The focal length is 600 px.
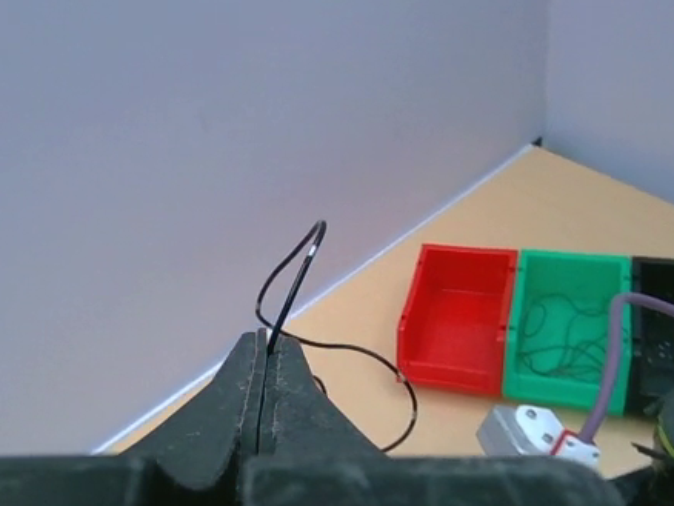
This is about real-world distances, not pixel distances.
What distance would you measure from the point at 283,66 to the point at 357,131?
0.15 metres

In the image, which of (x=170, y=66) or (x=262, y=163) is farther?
(x=262, y=163)

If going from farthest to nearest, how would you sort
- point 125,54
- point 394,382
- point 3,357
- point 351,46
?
point 394,382, point 351,46, point 3,357, point 125,54

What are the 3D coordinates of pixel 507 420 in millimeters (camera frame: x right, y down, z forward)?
(98, 98, 352)

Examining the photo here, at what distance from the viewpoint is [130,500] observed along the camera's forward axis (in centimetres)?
3.6

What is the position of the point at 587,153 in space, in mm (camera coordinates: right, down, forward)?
(388, -155, 971)

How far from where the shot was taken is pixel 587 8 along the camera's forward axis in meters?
0.84

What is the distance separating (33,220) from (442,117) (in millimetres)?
549

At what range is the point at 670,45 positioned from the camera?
30.52 inches

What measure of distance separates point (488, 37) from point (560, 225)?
27.9cm

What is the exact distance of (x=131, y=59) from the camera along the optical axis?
538mm

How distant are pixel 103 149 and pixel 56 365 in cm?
25.7

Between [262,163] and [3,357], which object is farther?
[262,163]

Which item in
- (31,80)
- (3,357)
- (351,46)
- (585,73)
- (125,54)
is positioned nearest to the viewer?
(31,80)

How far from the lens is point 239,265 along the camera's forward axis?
29.47 inches

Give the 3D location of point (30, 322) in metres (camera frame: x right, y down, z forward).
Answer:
(-0.319, 0.072, 0.601)

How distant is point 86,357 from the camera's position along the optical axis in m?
0.67

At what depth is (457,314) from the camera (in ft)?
2.61

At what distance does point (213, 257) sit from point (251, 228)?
59 millimetres

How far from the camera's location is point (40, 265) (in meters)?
0.58

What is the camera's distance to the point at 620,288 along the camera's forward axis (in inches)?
27.05

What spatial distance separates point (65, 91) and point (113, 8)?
8.2 cm

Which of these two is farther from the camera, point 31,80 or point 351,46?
point 351,46
